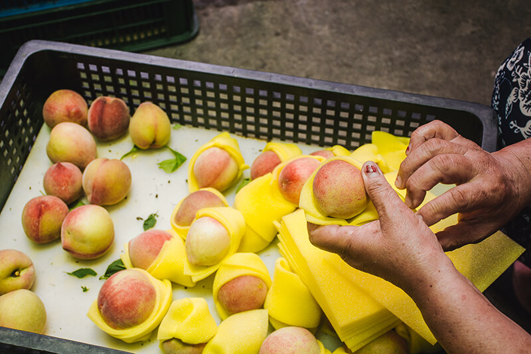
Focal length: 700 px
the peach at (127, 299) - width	0.071 m.
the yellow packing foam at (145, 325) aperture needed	0.087 m.
